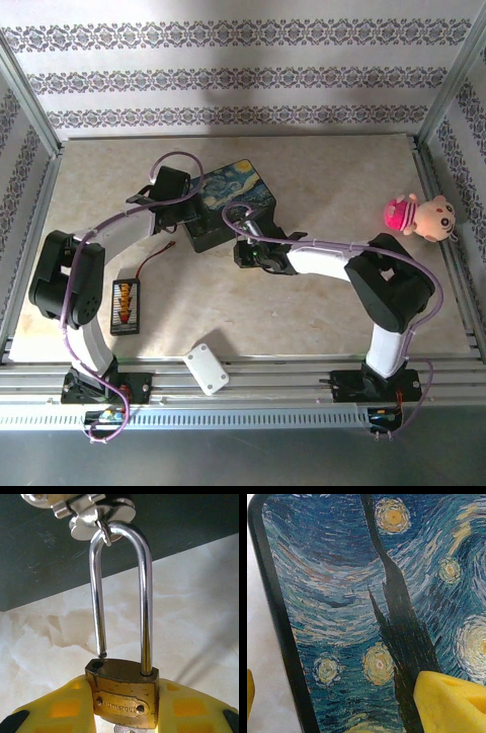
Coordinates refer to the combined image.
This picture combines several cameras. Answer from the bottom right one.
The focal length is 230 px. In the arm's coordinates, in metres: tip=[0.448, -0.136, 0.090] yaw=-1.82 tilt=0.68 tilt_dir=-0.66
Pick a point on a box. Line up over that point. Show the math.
Box: pixel (343, 591)
Going straight down, the gripper lands at: (335, 681)
Offset right in the picture ~ 0.000 m
Offset up in the picture ~ 0.036 m
Picture right, in the arm's axes = (cos(yaw), sin(yaw)) = (cos(-1.82), sin(-1.82)) = (-0.247, -0.969)
Picture up, in the arm's axes = (-sin(yaw), cos(yaw)) = (0.969, -0.247)
Move = offset right * picture right + offset up * picture up = 0.000 * (-0.247, -0.969) + 0.036 * (0.969, -0.247) = (0.035, -0.009) m
New position = tip + move = (0.448, -0.136) + (0.035, -0.009) = (0.483, -0.145) m
Distance to move = sqrt(0.035**2 + (-0.009)**2) = 0.036 m
Lined up to begin with (within 0.02 m)? 0.036 >= 0.02, so no
